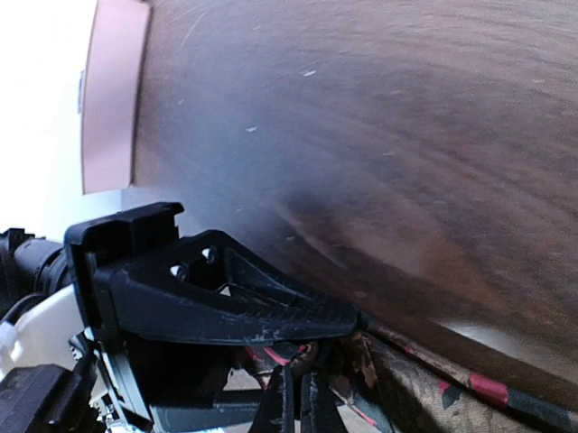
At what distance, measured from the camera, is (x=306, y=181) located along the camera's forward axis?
122 mm

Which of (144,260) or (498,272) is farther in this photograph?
(144,260)

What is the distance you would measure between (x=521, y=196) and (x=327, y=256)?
74 millimetres

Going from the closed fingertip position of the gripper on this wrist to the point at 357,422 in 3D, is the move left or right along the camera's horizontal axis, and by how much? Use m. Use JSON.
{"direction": "right", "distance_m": 0.026}

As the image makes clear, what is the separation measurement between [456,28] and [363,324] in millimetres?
101

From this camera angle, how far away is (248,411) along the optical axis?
0.315ft

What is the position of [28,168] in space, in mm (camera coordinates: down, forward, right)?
(-96, 465, -550)

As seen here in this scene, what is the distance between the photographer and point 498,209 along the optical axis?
6.6cm

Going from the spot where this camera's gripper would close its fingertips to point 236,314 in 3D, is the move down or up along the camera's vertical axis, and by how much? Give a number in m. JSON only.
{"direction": "up", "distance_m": 0.024}

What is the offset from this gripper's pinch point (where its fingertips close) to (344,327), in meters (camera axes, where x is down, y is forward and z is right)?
(-0.018, 0.002, 0.015)

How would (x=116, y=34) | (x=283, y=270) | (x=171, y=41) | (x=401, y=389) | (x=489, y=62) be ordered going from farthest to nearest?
(x=116, y=34)
(x=171, y=41)
(x=283, y=270)
(x=401, y=389)
(x=489, y=62)

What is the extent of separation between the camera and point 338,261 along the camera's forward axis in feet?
0.372

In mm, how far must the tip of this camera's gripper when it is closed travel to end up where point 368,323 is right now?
32

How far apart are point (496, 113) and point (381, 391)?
91 millimetres

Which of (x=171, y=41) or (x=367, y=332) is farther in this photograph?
(x=171, y=41)

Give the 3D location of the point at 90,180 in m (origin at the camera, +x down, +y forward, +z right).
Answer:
(-0.050, 0.381, -0.298)

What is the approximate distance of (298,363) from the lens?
86 mm

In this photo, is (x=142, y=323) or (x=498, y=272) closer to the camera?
(x=498, y=272)

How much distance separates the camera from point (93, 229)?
9.5cm

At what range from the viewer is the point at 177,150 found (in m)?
0.245

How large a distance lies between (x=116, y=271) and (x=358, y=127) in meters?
0.096

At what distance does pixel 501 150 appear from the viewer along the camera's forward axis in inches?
2.52

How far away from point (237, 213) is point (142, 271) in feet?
0.264

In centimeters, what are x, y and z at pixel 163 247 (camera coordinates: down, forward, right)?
(1.4, 11.8, -5.3)

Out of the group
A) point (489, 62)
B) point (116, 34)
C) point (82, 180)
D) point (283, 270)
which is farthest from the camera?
point (82, 180)

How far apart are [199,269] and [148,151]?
277mm

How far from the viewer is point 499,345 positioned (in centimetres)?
6.6
